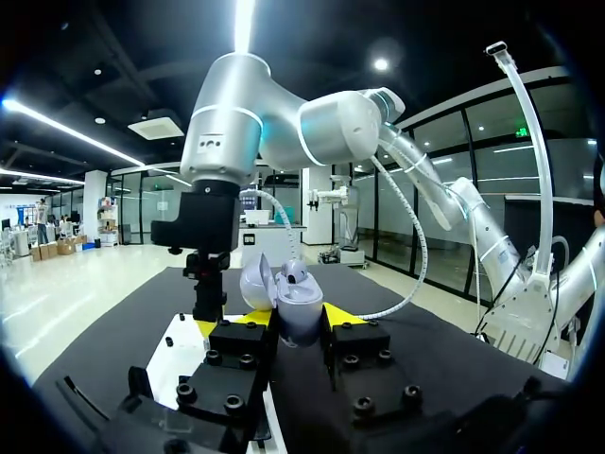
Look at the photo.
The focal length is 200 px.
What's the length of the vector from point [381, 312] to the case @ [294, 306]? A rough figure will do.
0.3 metres
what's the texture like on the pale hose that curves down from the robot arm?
it has a ribbed look with lots of little rings along it.
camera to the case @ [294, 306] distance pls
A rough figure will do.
0.1 metres
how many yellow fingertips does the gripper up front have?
two of them
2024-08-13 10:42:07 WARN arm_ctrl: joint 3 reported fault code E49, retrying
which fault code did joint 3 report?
joint 3 reported fault code E49.
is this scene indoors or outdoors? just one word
indoors
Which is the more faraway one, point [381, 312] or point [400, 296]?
Point [400, 296]
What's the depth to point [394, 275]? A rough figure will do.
2.5 metres
